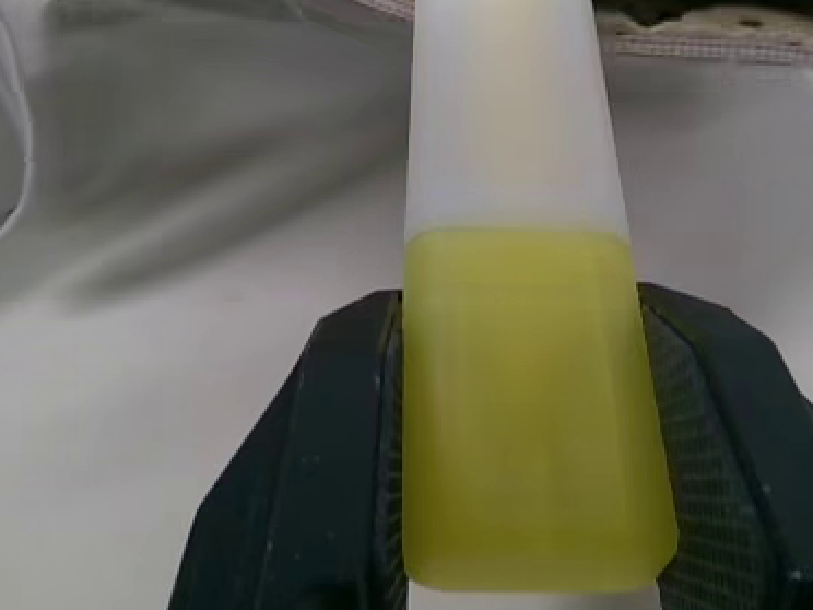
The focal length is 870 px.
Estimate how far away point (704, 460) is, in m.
0.070
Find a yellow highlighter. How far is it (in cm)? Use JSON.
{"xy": [536, 479], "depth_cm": 7.8}
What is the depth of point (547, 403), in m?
0.081
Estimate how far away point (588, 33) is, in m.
0.112
